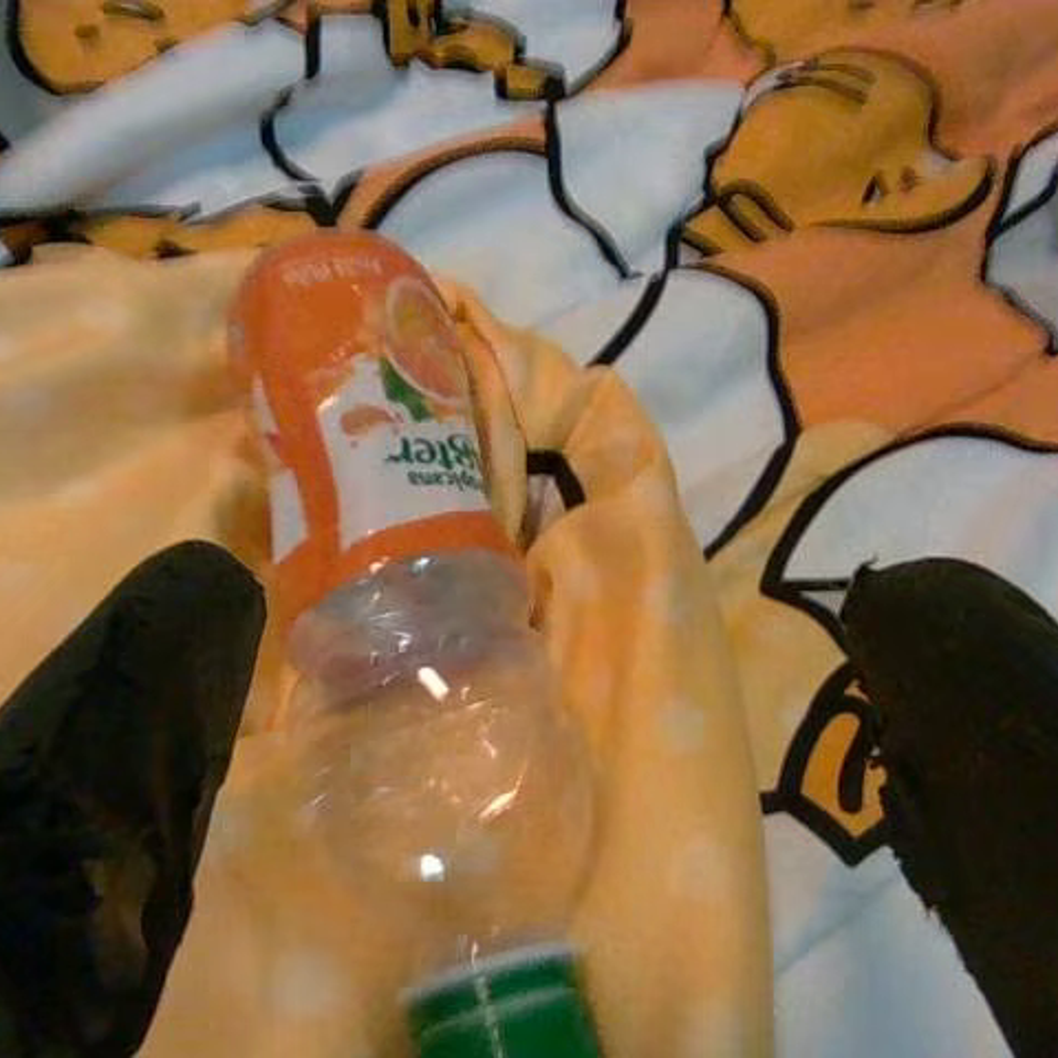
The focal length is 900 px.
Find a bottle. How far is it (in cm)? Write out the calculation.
Position in the image: (439, 750)
Opposite edges: (291, 695), (527, 622)
Size in the image = √((527 − 291)² + (695 − 622)²) = 247 px
Real size ≈ 4.9 cm
Depth = focal length × real size ÷ size in the image = 900 × 4.9 ÷ 247 = 17.9 cm
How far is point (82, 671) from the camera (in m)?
0.071
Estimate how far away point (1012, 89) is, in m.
0.399
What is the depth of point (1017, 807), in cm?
7.2
